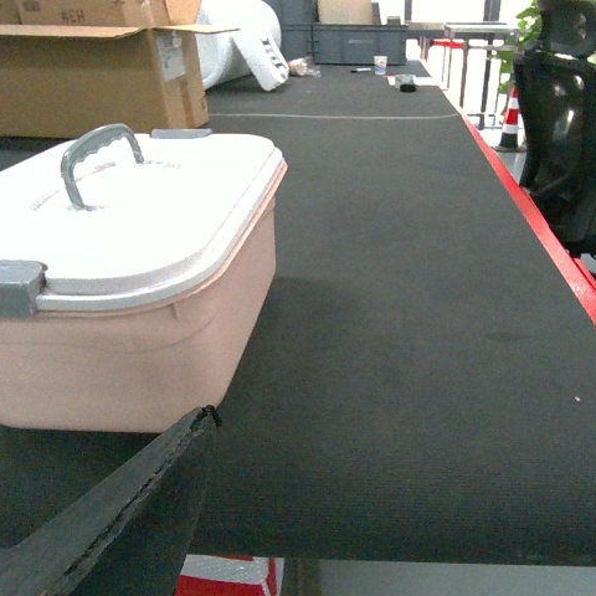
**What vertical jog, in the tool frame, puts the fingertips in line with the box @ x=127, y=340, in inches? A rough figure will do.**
4 inches down

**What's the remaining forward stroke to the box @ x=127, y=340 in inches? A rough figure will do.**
7 inches

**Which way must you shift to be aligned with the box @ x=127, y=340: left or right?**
left

